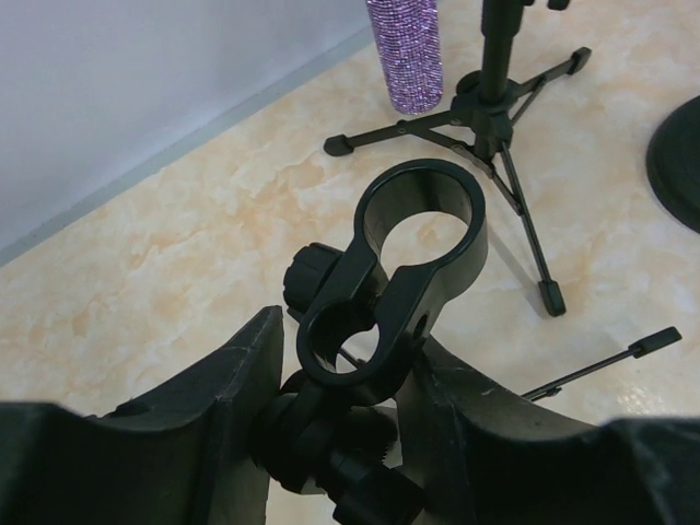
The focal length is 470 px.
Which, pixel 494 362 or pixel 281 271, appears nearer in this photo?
pixel 494 362

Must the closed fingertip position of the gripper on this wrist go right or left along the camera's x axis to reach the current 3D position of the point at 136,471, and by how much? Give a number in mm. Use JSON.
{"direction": "left", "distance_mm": 17}

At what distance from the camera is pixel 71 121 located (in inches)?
13.80

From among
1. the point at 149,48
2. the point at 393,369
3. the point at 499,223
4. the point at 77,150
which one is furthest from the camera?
the point at 77,150

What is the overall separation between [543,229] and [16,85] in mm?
364

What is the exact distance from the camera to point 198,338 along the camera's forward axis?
32.4 centimetres

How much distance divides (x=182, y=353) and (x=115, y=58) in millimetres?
216

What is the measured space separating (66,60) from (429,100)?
24.9cm

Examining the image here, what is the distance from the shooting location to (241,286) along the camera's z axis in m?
0.334

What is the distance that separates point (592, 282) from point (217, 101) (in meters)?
0.323

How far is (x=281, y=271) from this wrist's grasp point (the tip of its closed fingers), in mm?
188

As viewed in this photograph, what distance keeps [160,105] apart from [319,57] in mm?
143

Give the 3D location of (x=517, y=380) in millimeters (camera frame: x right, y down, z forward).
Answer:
(97, 68, 276)

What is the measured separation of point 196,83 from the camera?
381 millimetres

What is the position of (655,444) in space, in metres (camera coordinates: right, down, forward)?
(0.021, 0.012, 0.032)

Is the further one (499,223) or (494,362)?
(499,223)

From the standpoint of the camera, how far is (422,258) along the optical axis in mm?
315

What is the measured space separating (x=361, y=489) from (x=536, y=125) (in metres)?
0.316

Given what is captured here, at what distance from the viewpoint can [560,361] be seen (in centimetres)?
27.6

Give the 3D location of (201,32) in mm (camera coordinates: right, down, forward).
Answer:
(-111, -173, 349)

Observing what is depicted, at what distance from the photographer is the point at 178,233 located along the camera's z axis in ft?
1.185

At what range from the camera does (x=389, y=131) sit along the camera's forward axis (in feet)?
1.048

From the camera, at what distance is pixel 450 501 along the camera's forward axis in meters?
0.073

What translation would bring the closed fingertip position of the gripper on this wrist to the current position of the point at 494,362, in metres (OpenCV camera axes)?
(0.090, 0.040, 0.133)

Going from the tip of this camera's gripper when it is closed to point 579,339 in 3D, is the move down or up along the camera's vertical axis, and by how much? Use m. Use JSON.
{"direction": "down", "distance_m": 0.026}

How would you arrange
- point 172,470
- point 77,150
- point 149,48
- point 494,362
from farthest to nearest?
point 77,150
point 149,48
point 494,362
point 172,470

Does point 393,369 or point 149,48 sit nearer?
point 393,369
